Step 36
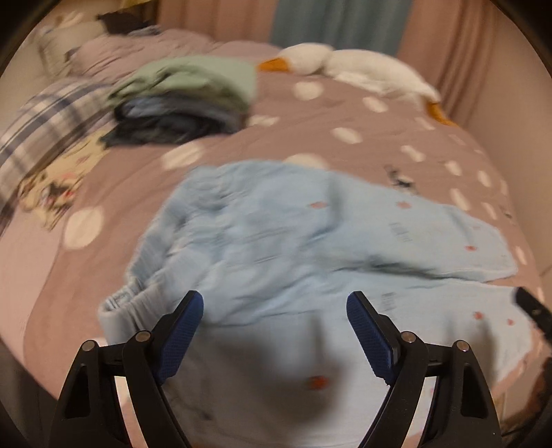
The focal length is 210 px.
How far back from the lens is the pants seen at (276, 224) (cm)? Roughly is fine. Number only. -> 21
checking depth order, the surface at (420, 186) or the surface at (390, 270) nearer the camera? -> surface at (390, 270)
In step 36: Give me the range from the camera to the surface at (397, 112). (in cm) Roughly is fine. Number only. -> 48
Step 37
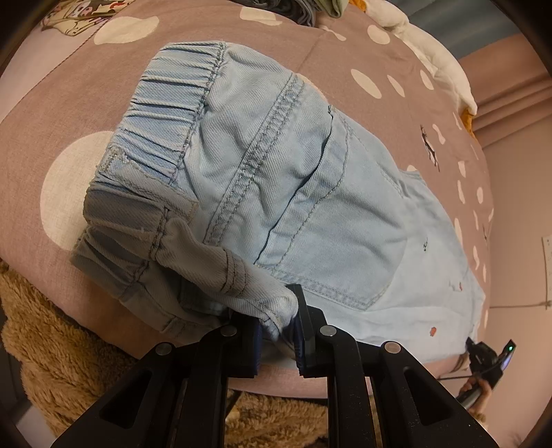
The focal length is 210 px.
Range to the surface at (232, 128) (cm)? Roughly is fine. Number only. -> 10
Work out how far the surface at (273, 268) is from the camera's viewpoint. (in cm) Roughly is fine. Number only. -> 12
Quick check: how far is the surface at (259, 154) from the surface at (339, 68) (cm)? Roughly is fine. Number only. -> 25
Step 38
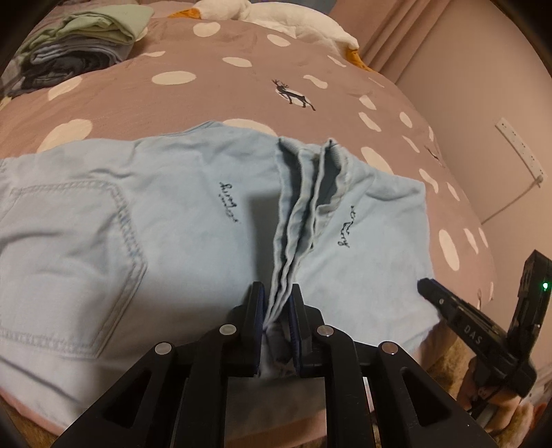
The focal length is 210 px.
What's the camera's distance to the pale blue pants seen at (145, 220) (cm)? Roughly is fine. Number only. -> 10
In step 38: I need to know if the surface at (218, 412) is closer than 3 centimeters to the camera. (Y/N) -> N
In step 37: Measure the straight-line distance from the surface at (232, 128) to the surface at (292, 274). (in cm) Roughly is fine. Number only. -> 9
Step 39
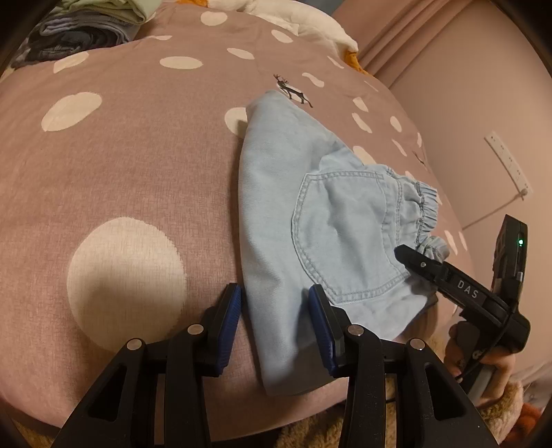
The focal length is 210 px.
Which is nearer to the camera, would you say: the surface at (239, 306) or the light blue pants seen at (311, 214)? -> surface at (239, 306)
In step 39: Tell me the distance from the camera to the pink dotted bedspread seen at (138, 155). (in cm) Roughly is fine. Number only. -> 12
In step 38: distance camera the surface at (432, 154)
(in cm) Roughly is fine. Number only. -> 56
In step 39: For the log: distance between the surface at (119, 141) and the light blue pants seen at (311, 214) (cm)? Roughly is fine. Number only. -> 15
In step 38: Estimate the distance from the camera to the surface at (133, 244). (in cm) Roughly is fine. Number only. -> 9
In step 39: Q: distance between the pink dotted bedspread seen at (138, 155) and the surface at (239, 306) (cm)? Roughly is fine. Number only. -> 12
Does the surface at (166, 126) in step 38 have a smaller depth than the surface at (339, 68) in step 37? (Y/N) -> Y
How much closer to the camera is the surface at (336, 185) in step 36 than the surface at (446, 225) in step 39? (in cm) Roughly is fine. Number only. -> 19
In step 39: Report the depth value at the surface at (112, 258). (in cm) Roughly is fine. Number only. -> 9
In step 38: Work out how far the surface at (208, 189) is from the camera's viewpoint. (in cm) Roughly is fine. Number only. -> 13
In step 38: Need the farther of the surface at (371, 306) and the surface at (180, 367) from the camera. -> surface at (371, 306)
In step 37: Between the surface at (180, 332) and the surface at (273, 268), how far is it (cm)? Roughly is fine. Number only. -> 6
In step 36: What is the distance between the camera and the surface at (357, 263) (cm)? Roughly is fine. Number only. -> 21
